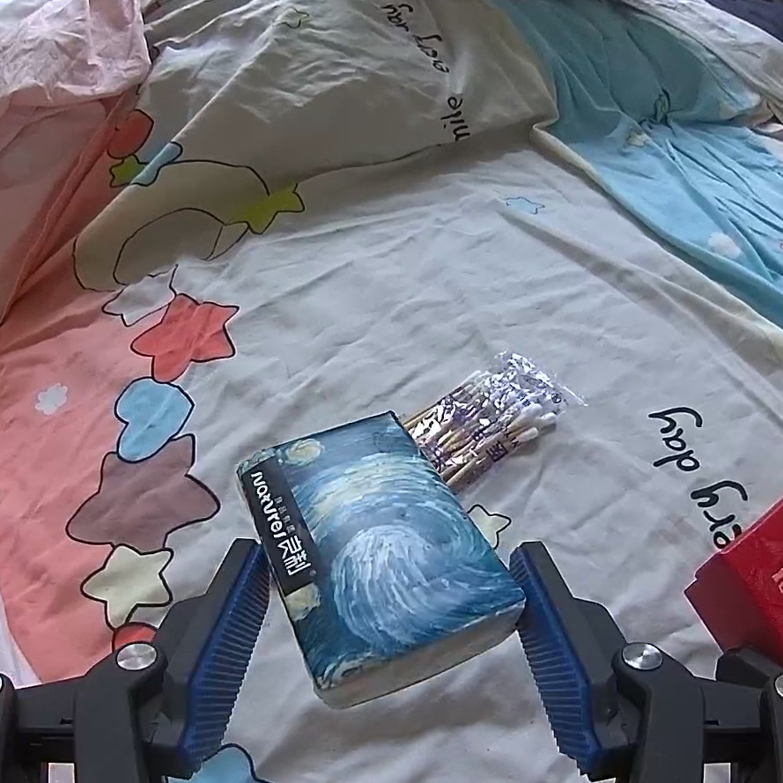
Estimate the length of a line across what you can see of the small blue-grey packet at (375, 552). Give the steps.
Physical size ≈ 4.3 cm
Edge pixels: (278, 588), (469, 518)
Size in pixels = sqrt((469 - 278)^2 + (588 - 518)^2) = 203 px
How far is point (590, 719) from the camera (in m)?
0.068
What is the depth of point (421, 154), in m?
0.441
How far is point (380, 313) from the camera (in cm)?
34.8
